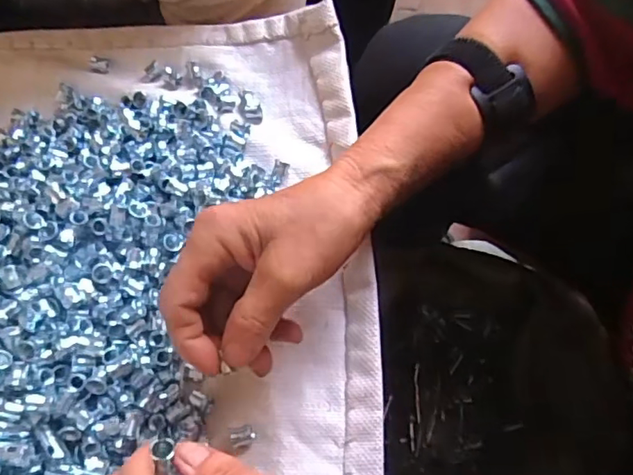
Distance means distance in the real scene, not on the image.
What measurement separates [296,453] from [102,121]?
261mm

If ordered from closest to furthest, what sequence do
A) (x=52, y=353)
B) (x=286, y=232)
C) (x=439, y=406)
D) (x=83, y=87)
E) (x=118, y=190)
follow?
(x=286, y=232) → (x=52, y=353) → (x=118, y=190) → (x=83, y=87) → (x=439, y=406)

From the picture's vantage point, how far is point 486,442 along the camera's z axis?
0.629 m

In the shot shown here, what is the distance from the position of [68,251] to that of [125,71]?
171 millimetres

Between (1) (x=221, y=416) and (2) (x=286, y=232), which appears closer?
(2) (x=286, y=232)

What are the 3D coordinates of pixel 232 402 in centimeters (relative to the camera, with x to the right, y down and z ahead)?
(-4.9, 9.7, 32.2)

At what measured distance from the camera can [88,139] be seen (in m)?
0.383

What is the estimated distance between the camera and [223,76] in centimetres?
40.8

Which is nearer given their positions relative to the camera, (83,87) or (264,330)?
(264,330)

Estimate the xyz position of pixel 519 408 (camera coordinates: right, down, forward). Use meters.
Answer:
(0.238, 0.201, 0.644)

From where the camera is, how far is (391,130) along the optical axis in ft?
0.971

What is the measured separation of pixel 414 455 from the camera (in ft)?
2.038

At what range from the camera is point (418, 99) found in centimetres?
30.7

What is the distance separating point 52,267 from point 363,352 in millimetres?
187

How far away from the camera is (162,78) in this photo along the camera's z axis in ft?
1.369

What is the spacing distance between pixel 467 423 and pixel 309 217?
0.474 meters

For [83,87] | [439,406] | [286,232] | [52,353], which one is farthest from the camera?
[439,406]

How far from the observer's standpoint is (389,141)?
0.290 m

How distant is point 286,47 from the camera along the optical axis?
1.346ft

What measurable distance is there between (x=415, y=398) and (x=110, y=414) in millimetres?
416

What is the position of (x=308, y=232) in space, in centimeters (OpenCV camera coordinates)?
(-0.4, -0.2, 26.1)

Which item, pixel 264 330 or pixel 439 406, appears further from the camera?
pixel 439 406

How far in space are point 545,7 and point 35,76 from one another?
1.193ft
